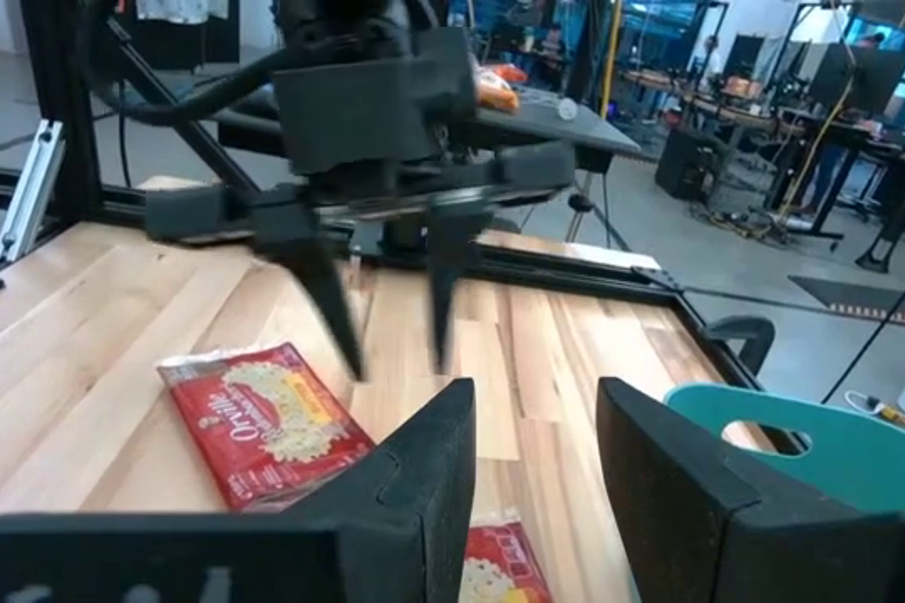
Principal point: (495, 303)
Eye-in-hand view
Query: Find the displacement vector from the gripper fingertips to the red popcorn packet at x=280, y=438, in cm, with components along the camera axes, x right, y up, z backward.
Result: [-15.3, -7.3, -25.7]
